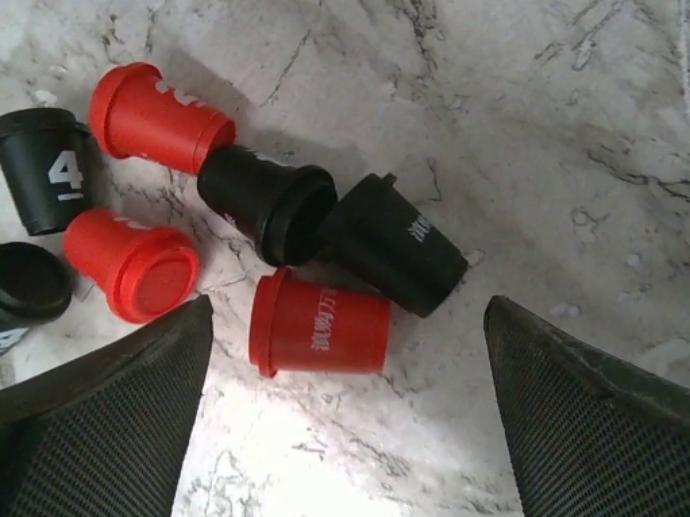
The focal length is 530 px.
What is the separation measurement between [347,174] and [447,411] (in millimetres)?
89

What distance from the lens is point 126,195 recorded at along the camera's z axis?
0.21 metres

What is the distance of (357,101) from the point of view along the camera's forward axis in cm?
19.3

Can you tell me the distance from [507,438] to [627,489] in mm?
57

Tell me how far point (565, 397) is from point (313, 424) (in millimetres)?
113

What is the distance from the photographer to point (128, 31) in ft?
0.72

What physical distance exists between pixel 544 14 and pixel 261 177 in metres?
0.11

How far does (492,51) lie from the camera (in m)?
0.18

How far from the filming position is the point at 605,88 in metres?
0.17

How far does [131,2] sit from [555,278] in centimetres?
20.0

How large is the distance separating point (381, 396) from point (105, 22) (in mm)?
189

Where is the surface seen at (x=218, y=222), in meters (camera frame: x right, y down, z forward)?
(-0.048, -0.014, 0.203)

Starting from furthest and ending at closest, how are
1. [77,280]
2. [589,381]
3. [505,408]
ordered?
[77,280] > [505,408] > [589,381]

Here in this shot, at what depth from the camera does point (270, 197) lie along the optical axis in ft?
0.54

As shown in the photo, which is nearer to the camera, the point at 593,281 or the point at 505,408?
the point at 505,408

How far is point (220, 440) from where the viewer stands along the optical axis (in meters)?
0.20

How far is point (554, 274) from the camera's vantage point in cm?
17.3

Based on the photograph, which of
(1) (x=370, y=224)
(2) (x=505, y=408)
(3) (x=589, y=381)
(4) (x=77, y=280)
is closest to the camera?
(3) (x=589, y=381)

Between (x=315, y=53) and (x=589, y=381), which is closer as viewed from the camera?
(x=589, y=381)

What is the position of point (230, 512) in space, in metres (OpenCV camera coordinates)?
(-0.042, 0.093, 0.195)

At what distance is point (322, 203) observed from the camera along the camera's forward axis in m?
0.17

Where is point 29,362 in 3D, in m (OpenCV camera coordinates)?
(-0.130, 0.043, 0.220)
